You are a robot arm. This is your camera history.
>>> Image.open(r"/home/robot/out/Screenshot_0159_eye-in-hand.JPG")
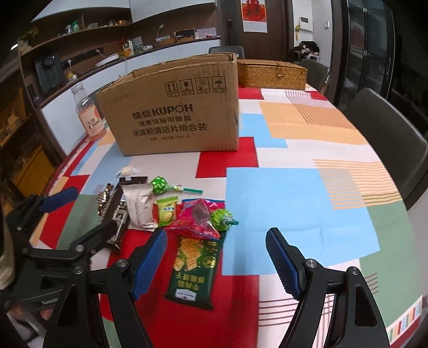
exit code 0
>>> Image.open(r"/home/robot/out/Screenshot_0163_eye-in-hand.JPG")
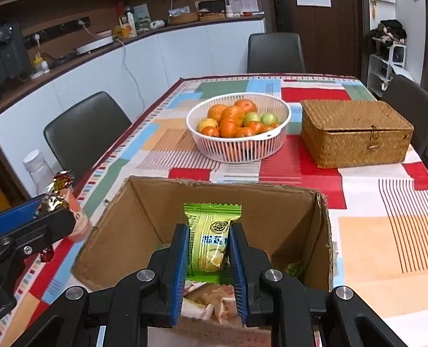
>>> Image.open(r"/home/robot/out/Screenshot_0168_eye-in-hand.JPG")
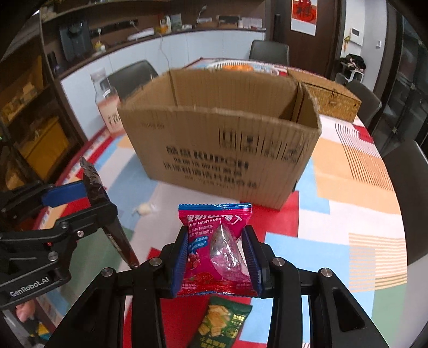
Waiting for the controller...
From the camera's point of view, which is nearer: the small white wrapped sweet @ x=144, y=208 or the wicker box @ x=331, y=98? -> The small white wrapped sweet
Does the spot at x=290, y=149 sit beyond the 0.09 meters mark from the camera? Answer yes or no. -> Yes
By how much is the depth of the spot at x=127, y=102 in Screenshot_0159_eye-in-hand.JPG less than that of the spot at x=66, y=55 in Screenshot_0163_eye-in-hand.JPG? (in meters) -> 1.129 meters
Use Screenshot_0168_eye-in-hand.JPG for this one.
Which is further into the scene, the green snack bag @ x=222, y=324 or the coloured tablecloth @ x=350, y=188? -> The coloured tablecloth
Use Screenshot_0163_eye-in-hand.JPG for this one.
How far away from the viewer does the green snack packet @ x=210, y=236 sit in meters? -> About 0.119 meters
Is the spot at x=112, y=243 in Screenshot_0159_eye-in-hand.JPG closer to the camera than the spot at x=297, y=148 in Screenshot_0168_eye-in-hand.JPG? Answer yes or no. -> No
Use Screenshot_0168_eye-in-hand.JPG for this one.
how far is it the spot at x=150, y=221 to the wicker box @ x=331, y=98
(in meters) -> About 0.580 meters
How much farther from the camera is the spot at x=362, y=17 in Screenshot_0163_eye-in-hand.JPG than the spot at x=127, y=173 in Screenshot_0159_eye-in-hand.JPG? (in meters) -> 1.231 meters
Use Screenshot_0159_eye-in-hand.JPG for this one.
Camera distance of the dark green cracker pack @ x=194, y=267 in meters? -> About 0.155 meters
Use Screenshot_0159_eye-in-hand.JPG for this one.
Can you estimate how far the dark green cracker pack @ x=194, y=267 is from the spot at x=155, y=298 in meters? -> About 0.062 meters
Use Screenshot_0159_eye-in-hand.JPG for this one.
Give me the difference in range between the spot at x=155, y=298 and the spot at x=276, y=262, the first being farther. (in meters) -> About 0.050 meters
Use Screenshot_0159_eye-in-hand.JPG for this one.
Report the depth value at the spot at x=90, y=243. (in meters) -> About 0.097 meters
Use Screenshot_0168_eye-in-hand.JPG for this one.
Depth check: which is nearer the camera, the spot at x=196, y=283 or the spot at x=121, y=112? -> The spot at x=196, y=283
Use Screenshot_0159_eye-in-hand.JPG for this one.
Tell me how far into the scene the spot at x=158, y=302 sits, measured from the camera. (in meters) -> About 0.139 meters
